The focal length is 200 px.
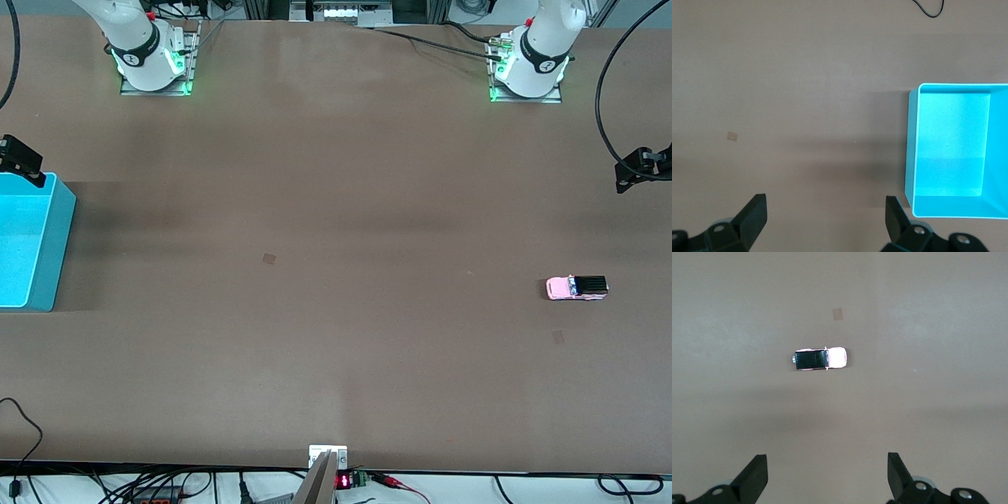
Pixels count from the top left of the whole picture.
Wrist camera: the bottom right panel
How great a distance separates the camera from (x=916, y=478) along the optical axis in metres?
0.564

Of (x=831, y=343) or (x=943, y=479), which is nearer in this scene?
(x=831, y=343)

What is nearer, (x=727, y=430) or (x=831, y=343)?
(x=831, y=343)

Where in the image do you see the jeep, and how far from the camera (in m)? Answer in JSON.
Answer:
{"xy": [820, 359], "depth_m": 0.497}

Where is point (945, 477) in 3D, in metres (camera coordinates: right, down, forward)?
(0.289, 0.271, 0.563)

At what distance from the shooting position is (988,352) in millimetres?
514

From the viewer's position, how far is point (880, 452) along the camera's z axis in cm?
56.0

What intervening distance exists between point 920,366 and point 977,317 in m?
0.185

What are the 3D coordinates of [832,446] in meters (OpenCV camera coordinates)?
(-0.026, 0.185, 0.563)

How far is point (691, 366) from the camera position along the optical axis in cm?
54.7

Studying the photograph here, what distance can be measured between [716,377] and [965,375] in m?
0.661

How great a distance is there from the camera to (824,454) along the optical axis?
567mm

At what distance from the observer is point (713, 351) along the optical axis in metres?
0.539

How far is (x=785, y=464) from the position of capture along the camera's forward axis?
1.888 feet

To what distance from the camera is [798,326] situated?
1.720ft

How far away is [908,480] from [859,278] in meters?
0.497

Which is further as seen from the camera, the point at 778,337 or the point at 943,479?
the point at 943,479

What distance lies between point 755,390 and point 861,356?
11.73 inches
